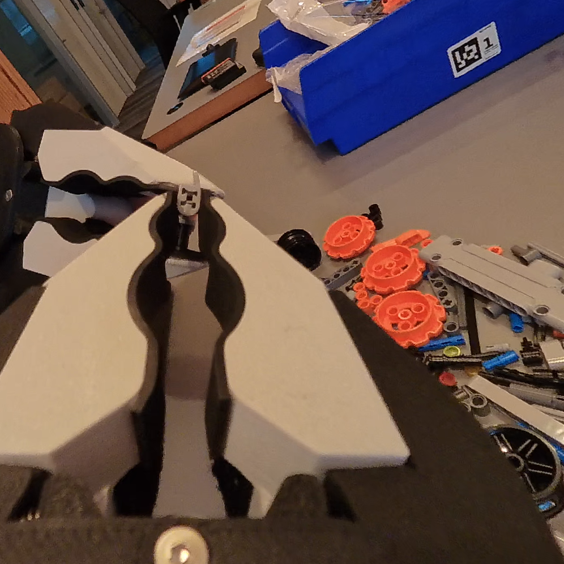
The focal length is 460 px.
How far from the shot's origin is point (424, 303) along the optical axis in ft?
0.96

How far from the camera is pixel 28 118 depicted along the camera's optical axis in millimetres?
197

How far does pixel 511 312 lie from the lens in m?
0.28

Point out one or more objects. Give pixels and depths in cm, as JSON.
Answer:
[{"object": "blue bin", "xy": [468, 51], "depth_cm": 42.2}]

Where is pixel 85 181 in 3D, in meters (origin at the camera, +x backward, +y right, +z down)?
(-0.187, -0.089, -0.046)

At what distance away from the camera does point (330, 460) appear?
6.9cm

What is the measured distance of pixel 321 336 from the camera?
0.09 m

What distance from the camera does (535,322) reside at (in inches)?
10.61

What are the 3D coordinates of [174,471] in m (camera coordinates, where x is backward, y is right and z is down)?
(-0.294, -0.073, 0.119)

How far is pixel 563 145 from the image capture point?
349 mm

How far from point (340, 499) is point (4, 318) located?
63mm

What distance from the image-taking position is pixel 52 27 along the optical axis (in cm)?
362.2
